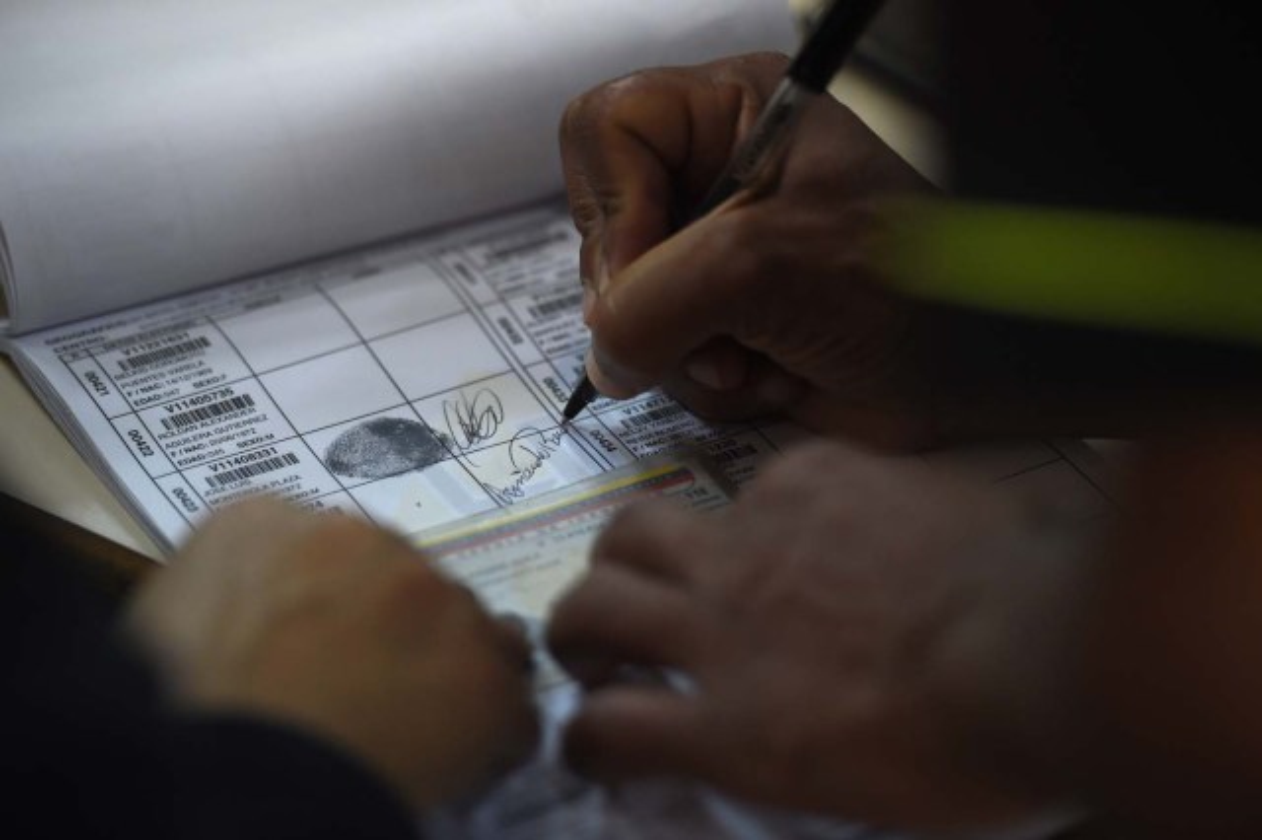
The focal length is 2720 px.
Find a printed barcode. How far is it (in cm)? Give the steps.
Position in the image: (208, 413)
Opposite edges: (162, 424), (253, 399)
Span in the image = sqrt((253 - 162)^2 + (424 - 399)^2) = 94 px
Real span: about 2.0 cm
Depth = focal length * real span / span in the image = 2720 * 2.0 / 94 = 57.9 cm
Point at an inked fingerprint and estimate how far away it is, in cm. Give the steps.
Position in the image: (383, 448)
Opposite edges: (324, 456), (440, 442)
Span in the image = sqrt((440 - 324)^2 + (456 - 442)^2) = 117 px
Real span: about 2.4 cm
Depth = focal length * real span / span in the image = 2720 * 2.4 / 117 = 55.8 cm
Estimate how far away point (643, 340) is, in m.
0.55
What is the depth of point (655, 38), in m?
0.64
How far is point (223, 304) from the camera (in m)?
0.60
